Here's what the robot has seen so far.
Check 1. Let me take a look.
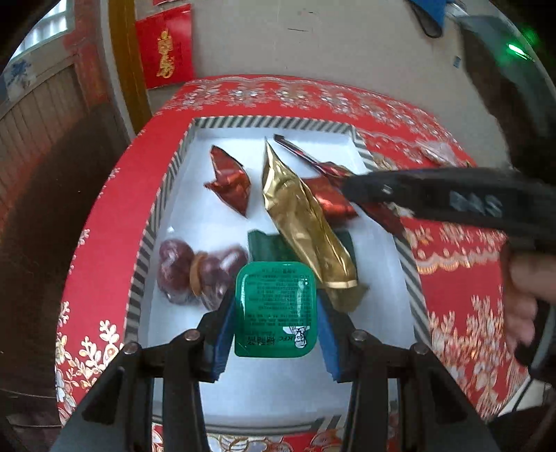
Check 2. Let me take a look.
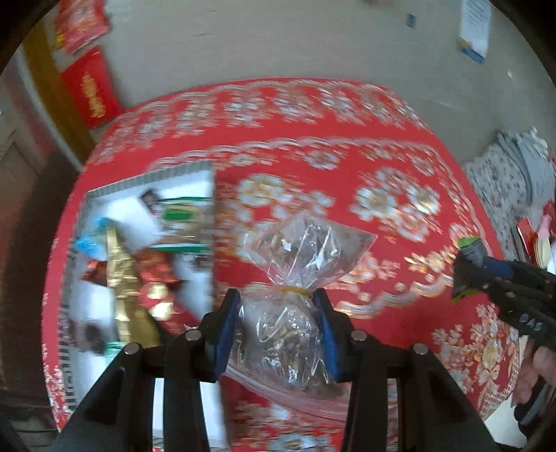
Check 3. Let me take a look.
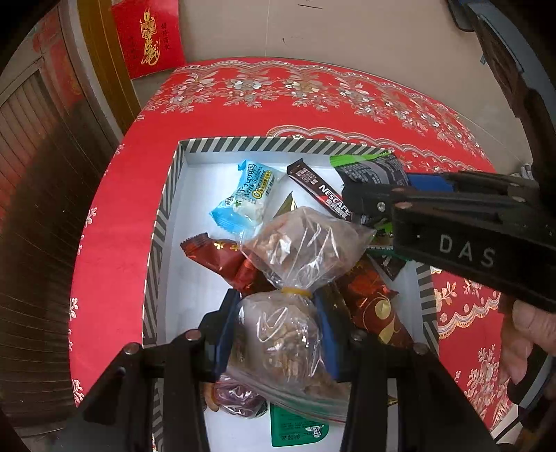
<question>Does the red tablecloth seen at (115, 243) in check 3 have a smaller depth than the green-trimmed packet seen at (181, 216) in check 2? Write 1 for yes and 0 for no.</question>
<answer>1</answer>
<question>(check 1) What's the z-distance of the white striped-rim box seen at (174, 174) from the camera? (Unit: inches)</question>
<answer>Around 7.9 in</answer>
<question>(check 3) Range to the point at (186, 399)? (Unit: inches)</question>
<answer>Around 1.7 in</answer>
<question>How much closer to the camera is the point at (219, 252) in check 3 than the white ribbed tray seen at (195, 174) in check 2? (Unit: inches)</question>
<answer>4.7 in</answer>
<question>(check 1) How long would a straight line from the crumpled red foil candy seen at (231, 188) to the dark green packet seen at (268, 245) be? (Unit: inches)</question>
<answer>Around 2.4 in</answer>
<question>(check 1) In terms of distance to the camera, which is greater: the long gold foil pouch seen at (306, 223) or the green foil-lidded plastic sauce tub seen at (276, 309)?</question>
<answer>The long gold foil pouch</answer>
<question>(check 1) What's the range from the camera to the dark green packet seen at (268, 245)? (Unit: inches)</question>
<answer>Around 7.1 in</answer>
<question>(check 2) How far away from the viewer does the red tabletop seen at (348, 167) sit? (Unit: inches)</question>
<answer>Around 11.6 in</answer>
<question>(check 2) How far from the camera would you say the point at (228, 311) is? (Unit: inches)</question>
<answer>Around 3.7 in</answer>
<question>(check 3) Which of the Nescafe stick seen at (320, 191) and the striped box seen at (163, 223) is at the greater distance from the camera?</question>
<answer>The Nescafe stick</answer>
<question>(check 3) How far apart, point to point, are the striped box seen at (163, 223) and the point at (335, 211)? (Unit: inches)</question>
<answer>Around 5.9 in</answer>
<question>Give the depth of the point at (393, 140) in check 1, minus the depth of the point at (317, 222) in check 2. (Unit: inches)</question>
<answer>8.5 in</answer>
